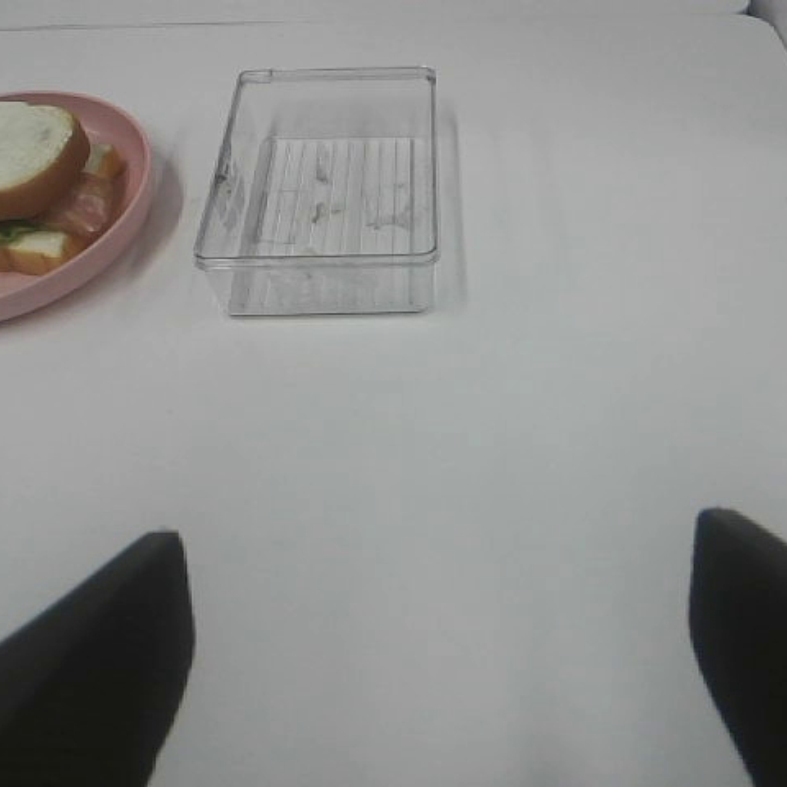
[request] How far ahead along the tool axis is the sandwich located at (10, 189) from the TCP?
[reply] About 38.0 centimeters.
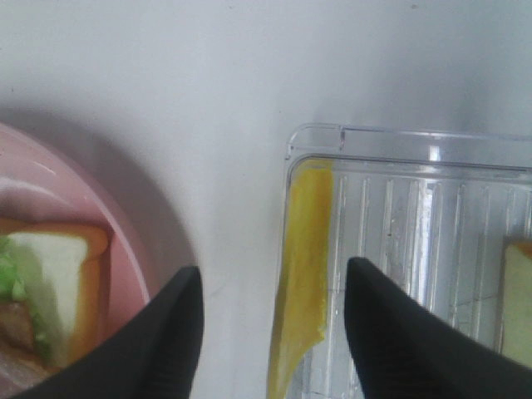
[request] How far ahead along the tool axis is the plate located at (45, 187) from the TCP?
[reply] About 9.2 centimeters.
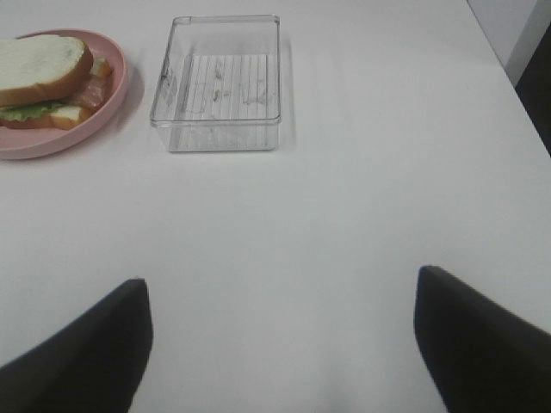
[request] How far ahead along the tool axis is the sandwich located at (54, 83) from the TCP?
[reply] About 37.5 centimeters.
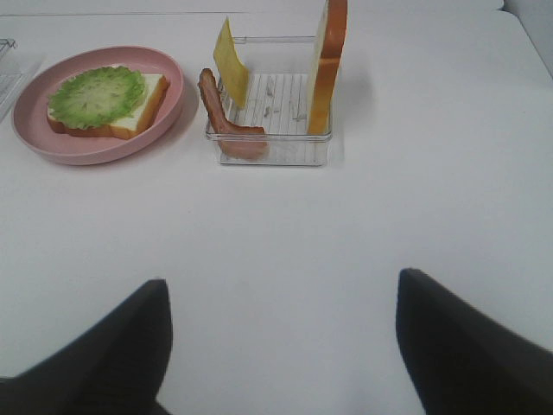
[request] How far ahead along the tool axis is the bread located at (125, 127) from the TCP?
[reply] About 39.8 centimeters.
